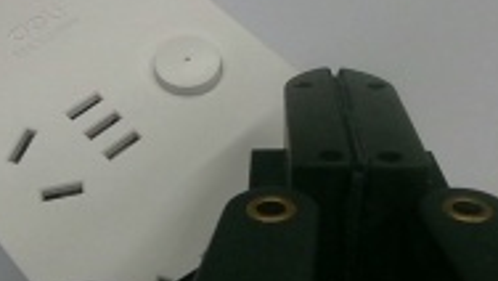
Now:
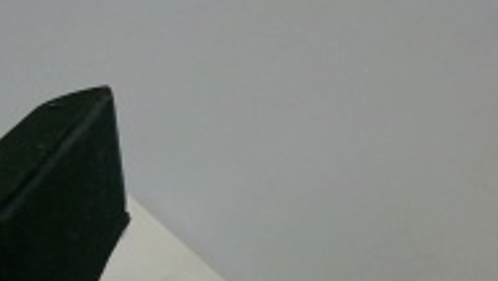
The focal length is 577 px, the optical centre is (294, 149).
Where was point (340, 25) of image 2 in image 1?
out of view
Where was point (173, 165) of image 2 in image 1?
out of view
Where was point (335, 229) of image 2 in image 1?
out of view
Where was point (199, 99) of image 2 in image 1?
out of view
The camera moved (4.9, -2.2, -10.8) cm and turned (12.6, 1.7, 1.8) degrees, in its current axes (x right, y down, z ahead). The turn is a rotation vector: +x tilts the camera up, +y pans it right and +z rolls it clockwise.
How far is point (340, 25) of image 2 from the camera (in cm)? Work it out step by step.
Match in image 1: out of view, so can't triangulate
Estimated depth ≈ 39.9 cm
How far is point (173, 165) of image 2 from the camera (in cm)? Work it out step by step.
Match in image 1: out of view, so can't triangulate
Estimated depth ≈ 30.1 cm
